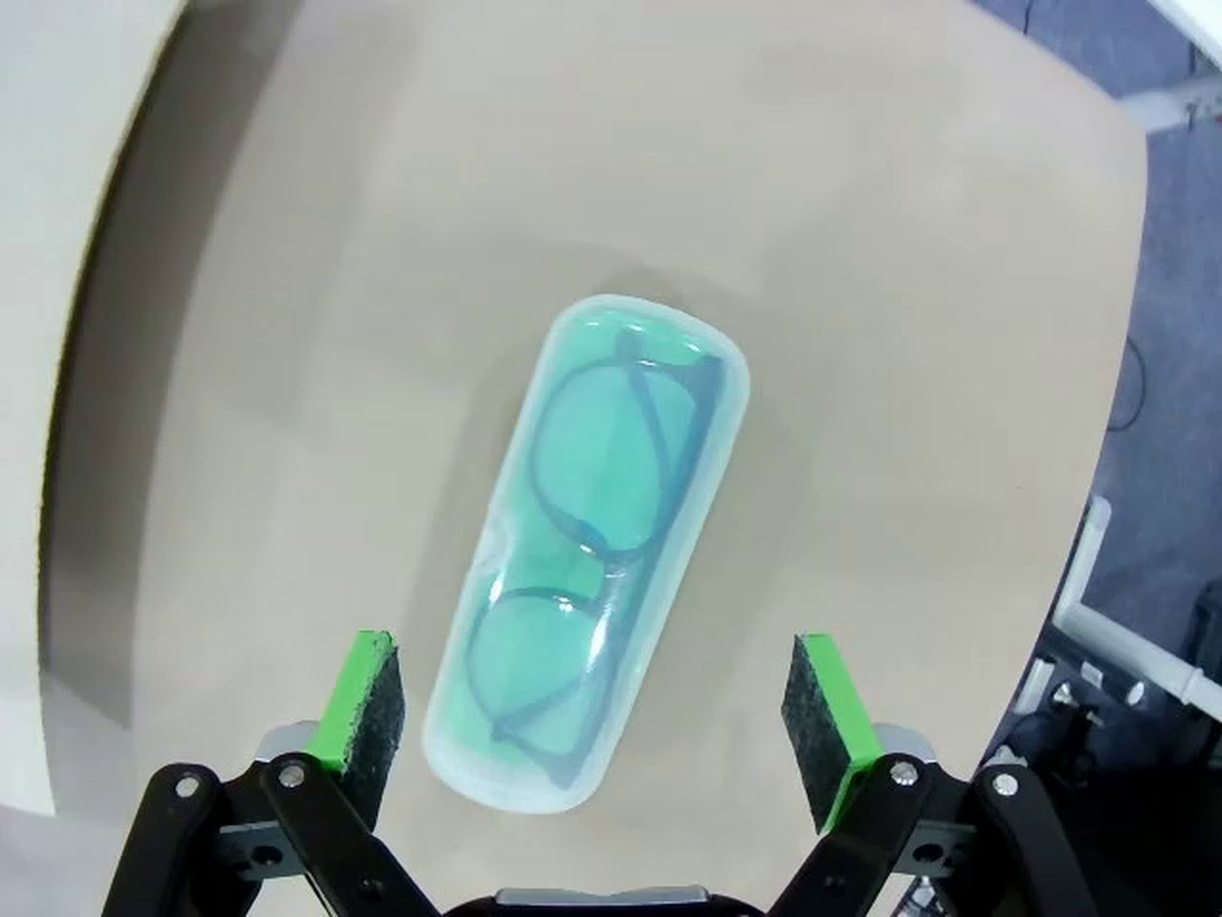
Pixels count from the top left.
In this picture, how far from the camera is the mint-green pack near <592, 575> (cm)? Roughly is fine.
21cm
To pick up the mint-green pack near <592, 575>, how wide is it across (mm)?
65mm
